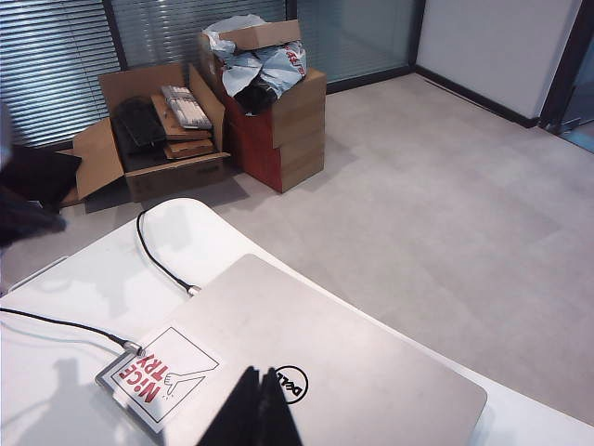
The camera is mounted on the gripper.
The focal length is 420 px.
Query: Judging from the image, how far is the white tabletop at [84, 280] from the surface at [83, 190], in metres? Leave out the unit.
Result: 1.42
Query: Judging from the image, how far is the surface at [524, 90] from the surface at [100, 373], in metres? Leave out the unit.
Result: 2.48
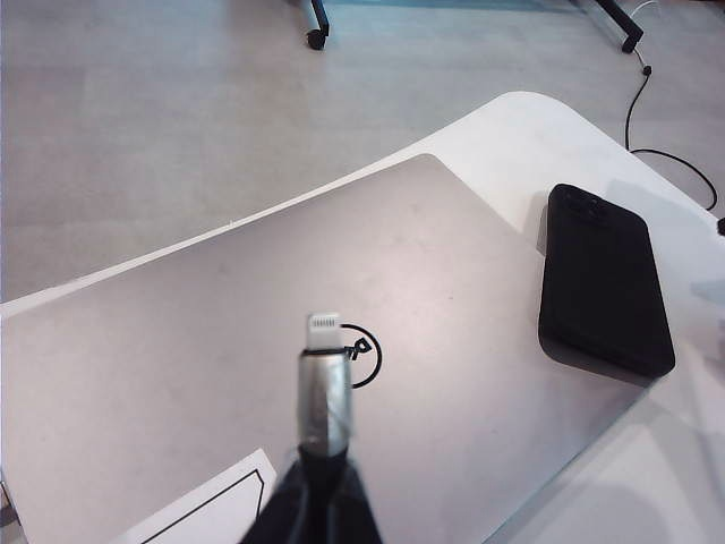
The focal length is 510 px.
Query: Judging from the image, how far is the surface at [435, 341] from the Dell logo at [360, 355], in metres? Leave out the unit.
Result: 0.05
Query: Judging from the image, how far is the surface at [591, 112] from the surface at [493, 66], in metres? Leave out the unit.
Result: 0.39
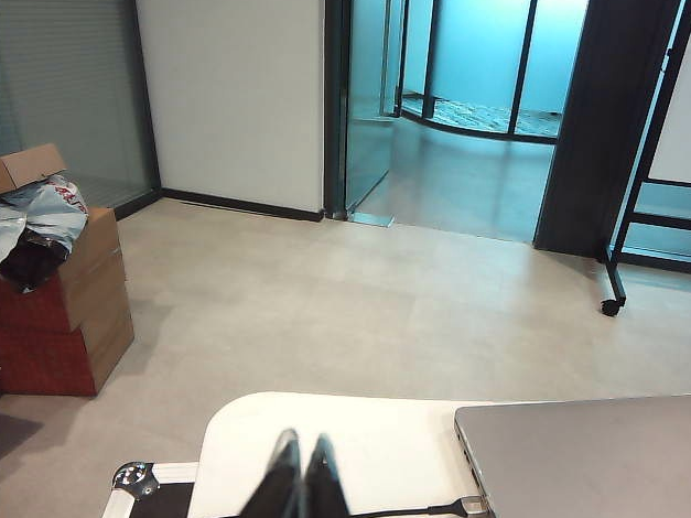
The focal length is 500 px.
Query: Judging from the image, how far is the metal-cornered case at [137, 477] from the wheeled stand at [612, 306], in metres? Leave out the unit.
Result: 1.78
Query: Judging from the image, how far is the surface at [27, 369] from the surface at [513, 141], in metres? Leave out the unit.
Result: 2.62
